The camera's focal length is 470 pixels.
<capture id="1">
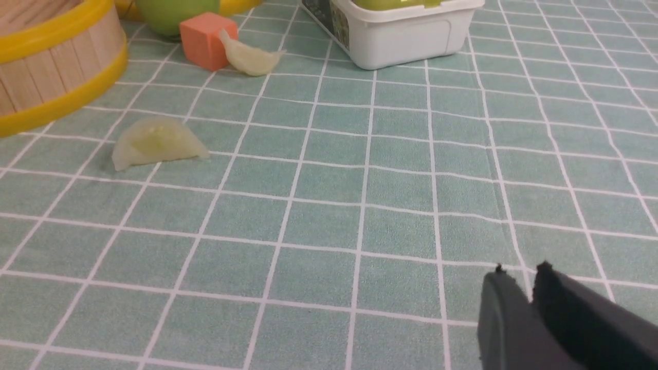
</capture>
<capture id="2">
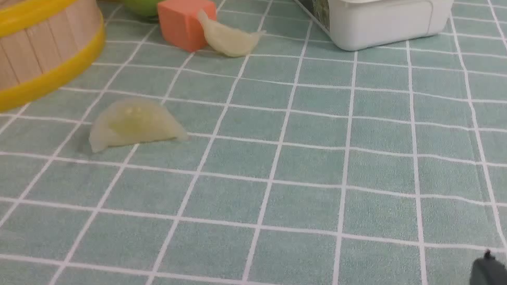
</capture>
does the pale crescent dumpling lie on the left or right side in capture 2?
left

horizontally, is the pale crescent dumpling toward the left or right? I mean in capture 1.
left

